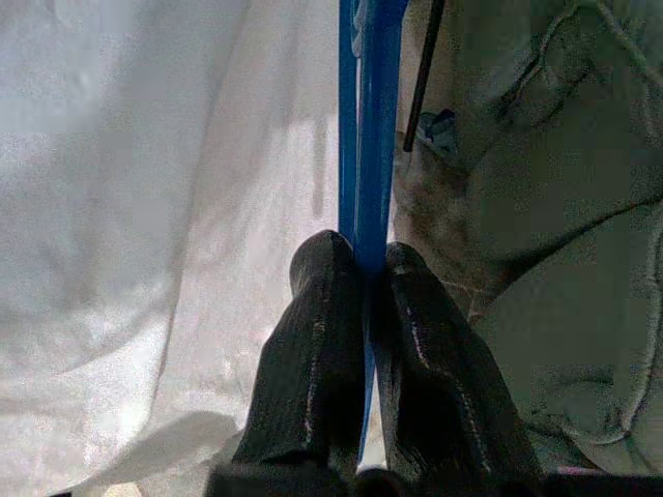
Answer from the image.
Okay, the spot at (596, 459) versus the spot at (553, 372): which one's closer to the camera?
the spot at (596, 459)

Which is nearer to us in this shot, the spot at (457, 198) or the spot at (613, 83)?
the spot at (613, 83)

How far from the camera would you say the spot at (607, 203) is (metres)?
roughly 0.42 m

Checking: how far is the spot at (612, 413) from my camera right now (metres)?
roughly 0.36 m

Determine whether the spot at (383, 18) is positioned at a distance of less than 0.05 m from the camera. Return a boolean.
false

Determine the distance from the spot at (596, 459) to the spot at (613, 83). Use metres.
roughly 0.34 m

